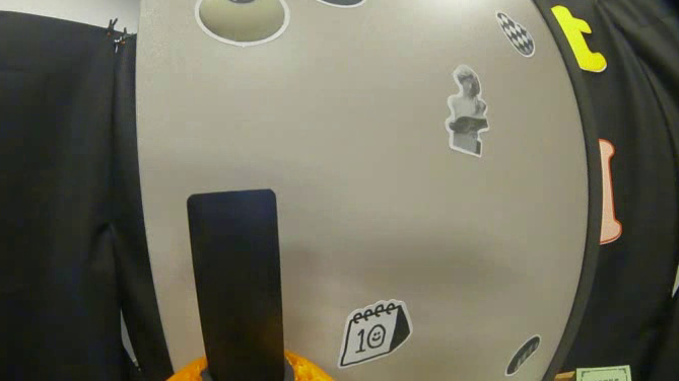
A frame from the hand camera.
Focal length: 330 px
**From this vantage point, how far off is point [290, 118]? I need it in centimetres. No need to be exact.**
14cm.

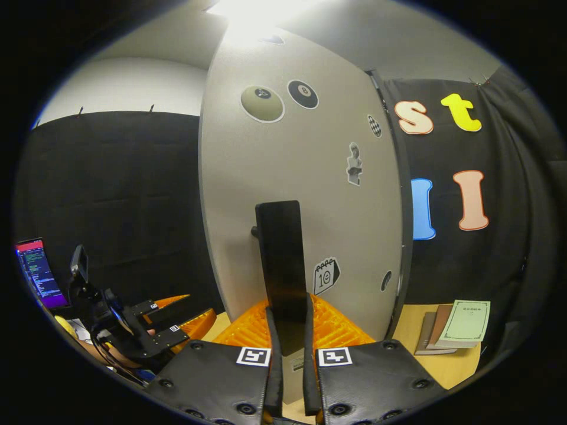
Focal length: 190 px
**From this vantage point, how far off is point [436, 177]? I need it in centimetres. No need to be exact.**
61cm.

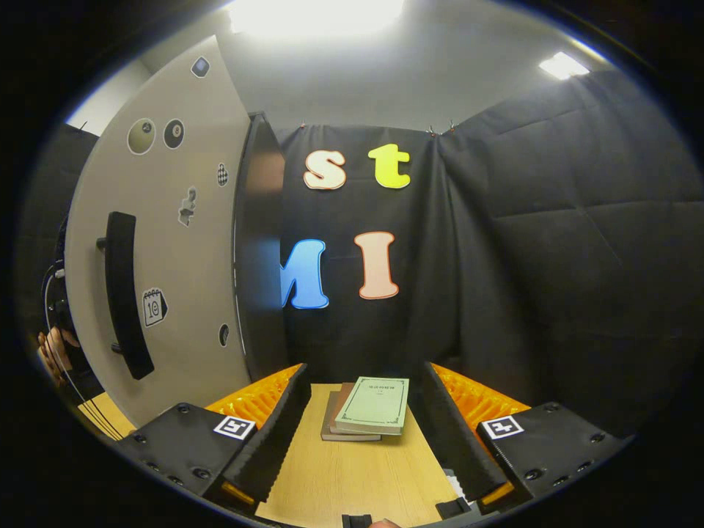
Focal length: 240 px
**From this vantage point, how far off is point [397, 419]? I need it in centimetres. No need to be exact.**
47cm.

